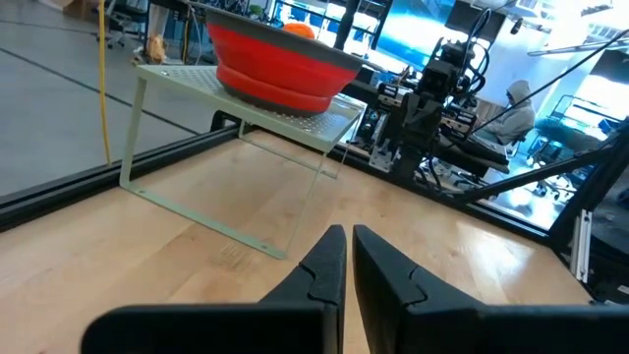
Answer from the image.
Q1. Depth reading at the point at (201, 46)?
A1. 470 centimeters

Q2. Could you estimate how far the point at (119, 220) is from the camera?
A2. 34 centimeters

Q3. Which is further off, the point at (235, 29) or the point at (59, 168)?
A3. the point at (59, 168)

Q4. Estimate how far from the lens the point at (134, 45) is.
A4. 475 centimeters

